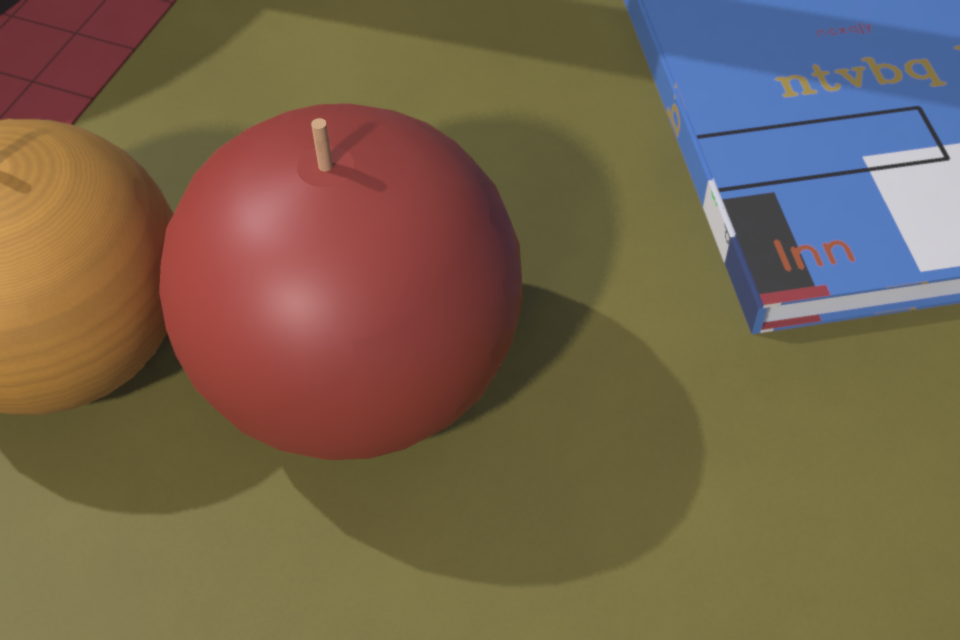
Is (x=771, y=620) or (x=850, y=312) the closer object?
(x=771, y=620)

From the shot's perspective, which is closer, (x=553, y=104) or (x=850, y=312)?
(x=850, y=312)

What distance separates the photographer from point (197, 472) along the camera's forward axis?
25.1 cm

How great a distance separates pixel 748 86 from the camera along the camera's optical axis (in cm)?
30.3

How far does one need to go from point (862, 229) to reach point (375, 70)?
0.433 ft

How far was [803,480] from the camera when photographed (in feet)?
0.813

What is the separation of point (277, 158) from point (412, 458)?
71 millimetres

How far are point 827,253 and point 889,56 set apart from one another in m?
0.070

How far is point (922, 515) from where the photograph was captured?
0.796ft

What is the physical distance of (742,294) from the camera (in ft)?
0.894

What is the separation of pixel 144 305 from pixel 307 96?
0.101 m

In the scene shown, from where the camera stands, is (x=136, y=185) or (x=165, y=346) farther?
(x=165, y=346)

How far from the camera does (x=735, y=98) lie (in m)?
0.301

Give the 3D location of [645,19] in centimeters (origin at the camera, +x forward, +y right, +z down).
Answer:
(32.1, 4.3, -7.9)

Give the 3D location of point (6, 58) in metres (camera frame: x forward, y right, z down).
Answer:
(0.327, -0.127, -0.070)

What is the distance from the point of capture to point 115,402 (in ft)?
0.857

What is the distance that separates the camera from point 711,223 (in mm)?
288

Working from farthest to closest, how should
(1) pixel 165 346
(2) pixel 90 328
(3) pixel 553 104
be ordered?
(3) pixel 553 104 → (1) pixel 165 346 → (2) pixel 90 328

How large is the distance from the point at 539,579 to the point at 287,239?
0.083 m

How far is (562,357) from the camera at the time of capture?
0.267 metres

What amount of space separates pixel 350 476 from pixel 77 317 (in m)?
0.063

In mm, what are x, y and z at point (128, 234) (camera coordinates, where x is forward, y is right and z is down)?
(232, -67, -16)

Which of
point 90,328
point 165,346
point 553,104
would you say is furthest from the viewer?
point 553,104
